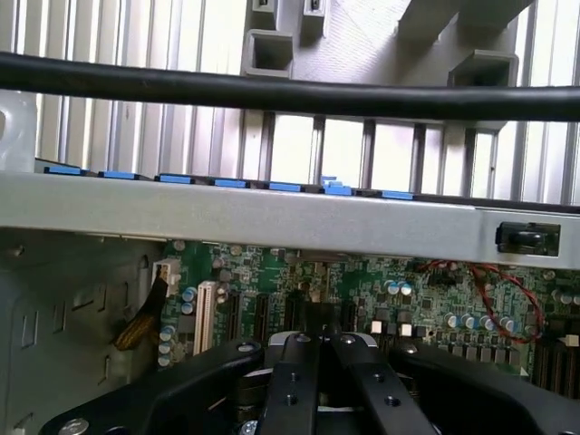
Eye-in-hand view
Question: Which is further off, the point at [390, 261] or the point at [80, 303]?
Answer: The point at [390, 261]

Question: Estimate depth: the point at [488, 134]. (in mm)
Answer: About 278 mm

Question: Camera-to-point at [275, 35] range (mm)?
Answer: About 233 mm

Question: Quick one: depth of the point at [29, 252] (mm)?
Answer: About 134 mm

